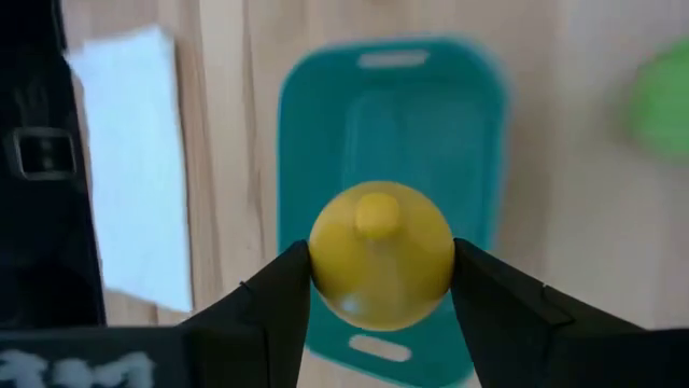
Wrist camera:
[INFO] depth of the yellow lemon located at <379, 253>: 9cm.
[INFO] depth at the lime-green ball located at <662, 97>: 13cm.
[INFO] distance from camera to the point at <210, 290>: 30cm.
[INFO] sensor-to-point at <158, 89> distance: 28cm.
[INFO] the point at <292, 156> z distance from camera: 18cm.
[INFO] measured depth of the point at <622, 134>: 16cm.
